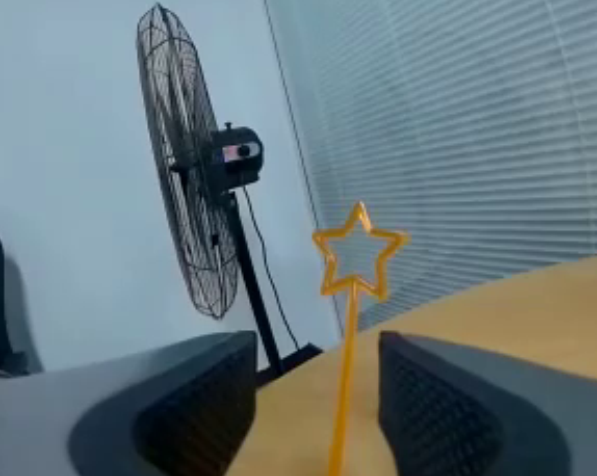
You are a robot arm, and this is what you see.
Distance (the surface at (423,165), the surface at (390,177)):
127 millimeters
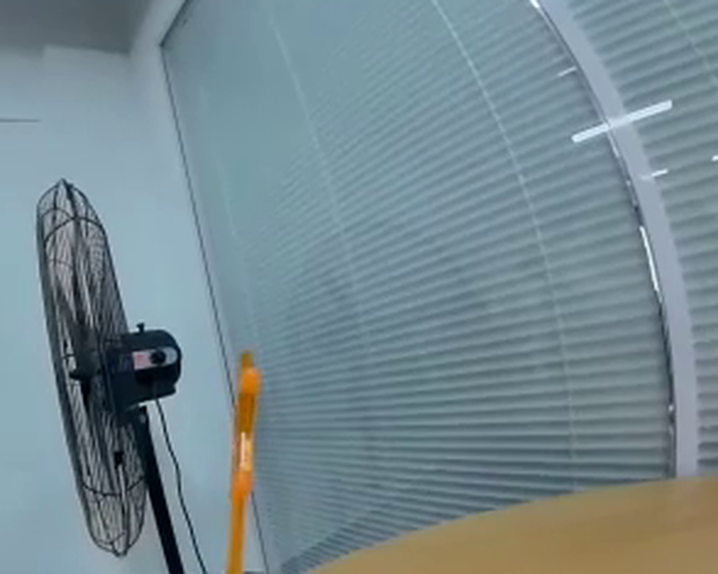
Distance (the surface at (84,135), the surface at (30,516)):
1502 millimeters
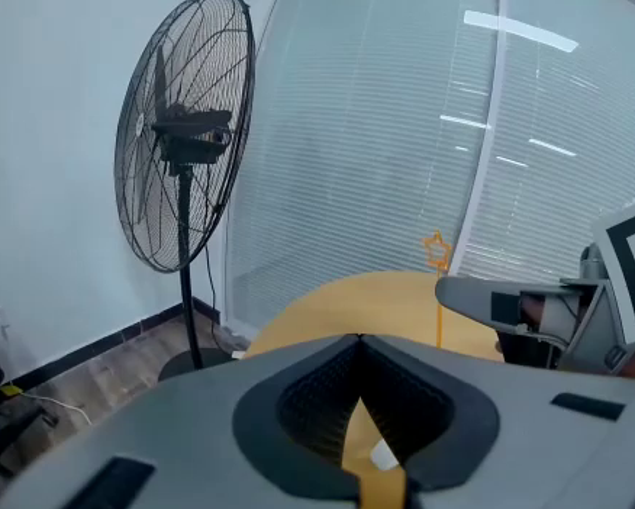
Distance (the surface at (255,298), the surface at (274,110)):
965 millimeters
